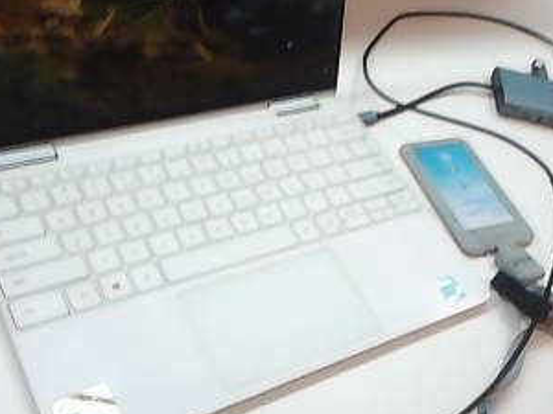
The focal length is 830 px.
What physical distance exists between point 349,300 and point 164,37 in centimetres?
21.4

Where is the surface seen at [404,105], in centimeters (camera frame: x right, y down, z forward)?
(10.7, -8.4, 68.8)

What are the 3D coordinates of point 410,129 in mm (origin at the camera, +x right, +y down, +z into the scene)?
(109, -63, 674)

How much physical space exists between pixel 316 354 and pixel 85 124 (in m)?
0.215

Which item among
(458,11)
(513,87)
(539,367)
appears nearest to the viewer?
(539,367)

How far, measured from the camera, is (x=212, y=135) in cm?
59.7

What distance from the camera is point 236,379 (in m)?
0.480

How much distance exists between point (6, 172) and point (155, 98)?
11.1 cm

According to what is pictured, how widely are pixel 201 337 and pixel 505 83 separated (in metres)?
0.385

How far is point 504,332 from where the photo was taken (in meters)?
0.562

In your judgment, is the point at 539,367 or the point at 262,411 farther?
the point at 539,367

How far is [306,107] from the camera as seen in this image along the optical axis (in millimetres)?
643

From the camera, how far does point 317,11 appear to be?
621 millimetres

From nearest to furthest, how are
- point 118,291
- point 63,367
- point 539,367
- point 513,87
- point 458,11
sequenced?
point 63,367 < point 118,291 < point 539,367 < point 513,87 < point 458,11

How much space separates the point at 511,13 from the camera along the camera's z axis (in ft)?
2.749

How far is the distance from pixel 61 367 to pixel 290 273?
0.497ft

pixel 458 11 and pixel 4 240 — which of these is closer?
pixel 4 240

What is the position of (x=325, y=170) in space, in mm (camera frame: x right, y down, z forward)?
(35, -27, 605)

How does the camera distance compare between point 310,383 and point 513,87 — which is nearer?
point 310,383

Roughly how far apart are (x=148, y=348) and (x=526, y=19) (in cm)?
55.7

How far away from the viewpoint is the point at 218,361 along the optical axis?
0.484 m

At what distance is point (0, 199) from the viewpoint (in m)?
0.514

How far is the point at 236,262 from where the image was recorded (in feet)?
1.743
